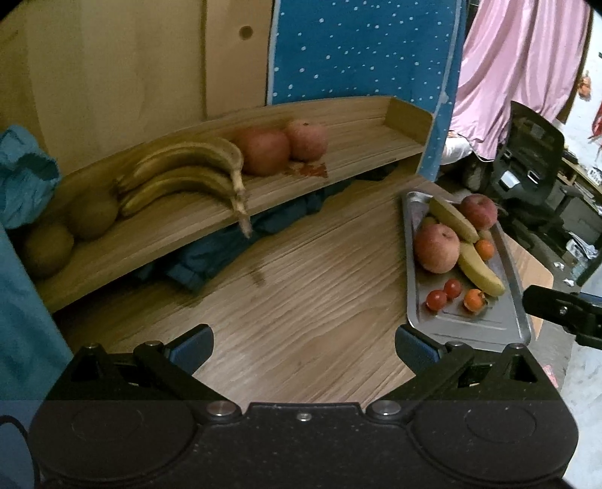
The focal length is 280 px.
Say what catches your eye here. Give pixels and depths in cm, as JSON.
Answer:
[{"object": "wooden shelf", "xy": [339, 151], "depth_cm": 41.9}, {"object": "tray", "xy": [467, 331], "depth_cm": 29.5}]

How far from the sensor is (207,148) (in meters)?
0.279

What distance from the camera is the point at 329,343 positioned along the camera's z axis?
275mm

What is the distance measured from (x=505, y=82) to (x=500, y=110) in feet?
0.795

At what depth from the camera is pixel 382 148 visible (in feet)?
1.472

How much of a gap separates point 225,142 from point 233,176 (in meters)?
0.045

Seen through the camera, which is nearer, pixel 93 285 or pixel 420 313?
pixel 93 285

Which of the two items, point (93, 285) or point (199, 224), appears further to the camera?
point (199, 224)

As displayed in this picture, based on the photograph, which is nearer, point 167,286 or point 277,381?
point 277,381

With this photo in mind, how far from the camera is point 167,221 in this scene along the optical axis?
0.895 ft

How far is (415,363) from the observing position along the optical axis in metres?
0.110

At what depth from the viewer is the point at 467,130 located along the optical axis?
1.728 m

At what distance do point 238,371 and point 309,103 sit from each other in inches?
14.78

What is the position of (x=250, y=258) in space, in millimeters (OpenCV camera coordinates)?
(-65, -1, 341)

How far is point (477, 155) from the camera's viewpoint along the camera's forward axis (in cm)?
171.4

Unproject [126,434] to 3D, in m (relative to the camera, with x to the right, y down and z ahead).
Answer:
(-0.038, 0.038, 0.043)

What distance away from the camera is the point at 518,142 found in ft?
3.741

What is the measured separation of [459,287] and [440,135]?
18.56 inches
